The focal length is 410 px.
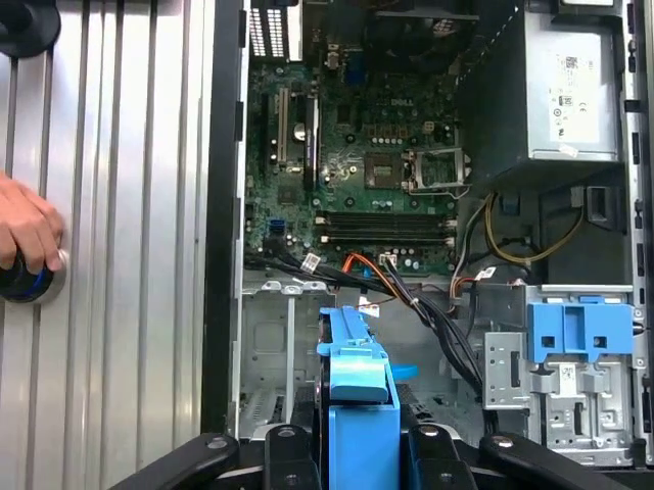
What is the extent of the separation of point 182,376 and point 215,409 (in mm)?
192

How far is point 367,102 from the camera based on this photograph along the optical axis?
0.475 m

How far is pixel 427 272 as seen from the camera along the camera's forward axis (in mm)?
467

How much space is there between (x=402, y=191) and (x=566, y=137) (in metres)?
0.177

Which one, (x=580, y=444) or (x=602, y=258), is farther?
(x=602, y=258)

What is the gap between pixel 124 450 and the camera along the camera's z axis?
451 millimetres

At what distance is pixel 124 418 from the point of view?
1.489 feet

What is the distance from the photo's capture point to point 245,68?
316mm

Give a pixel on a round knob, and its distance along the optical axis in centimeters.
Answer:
(31, 281), 42.3 centimeters

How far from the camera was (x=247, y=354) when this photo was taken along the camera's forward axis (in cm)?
46.0

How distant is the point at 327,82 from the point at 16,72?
0.370m

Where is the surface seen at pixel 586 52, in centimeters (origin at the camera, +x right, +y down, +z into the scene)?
(22.4, -16.9, 34.4)

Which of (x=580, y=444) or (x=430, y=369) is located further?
(x=430, y=369)

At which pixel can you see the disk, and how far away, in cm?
(358, 357), 13.5 cm

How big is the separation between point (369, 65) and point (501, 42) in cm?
12.8

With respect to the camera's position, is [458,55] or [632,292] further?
[458,55]

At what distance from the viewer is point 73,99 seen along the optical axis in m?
0.477

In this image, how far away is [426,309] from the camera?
15.97 inches

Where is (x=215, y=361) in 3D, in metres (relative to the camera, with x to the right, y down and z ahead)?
(-0.079, 0.081, 0.293)
